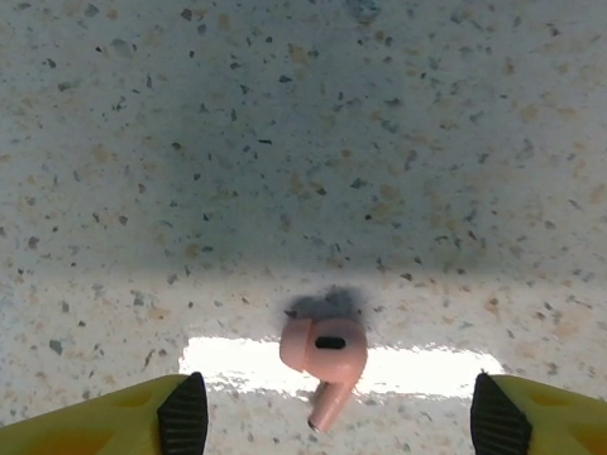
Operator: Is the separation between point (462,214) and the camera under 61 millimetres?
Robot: no
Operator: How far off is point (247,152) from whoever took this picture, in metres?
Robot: 0.119 metres
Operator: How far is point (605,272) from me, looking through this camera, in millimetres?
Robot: 119 millimetres
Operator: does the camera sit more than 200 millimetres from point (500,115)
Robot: no
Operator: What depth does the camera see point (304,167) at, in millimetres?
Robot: 118 millimetres
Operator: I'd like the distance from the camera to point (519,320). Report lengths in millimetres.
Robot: 124 millimetres
